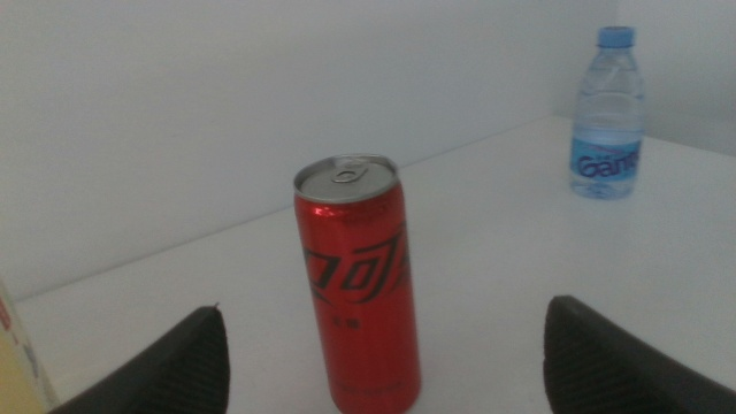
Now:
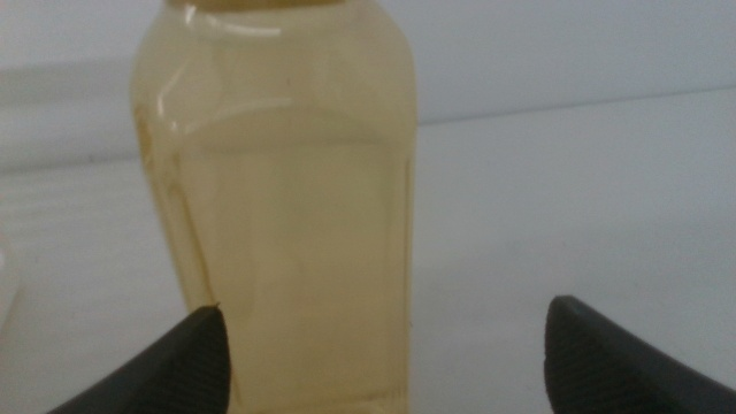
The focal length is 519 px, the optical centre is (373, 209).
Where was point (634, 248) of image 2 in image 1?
[267, 303]
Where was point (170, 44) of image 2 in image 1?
out of view
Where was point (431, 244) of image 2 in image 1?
[133, 339]
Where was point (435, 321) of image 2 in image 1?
hidden
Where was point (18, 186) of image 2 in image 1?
out of view
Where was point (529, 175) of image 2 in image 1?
[211, 272]
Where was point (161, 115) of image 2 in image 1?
out of view
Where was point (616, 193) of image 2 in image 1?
[266, 270]
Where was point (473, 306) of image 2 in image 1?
hidden
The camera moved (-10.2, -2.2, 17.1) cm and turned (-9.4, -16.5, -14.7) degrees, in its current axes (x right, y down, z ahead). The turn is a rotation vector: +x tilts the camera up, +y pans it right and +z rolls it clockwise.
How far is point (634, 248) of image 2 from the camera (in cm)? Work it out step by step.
Match in image 1: (267, 303)
Lens distortion: small
Corrected for the turn = (267, 303) rotated by (9.4, 16.5, 14.7) degrees = (408, 206)
Disparity in x = 408 - 634 = -226 px
Pixels from centre = 408 - 373 = 35 px
Depth = (focal length * move right - pixels from centre * move ahead) / disparity = (519 * (-10.2) - 35 * 17.1) / (-226) = (-5293.8 - 598.5) / (-226) = -5892.3 / (-226) = 26.1 cm
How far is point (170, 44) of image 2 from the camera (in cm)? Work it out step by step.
Match in image 1: out of view, so can't triangulate
Estimated depth ~ 32.1 cm
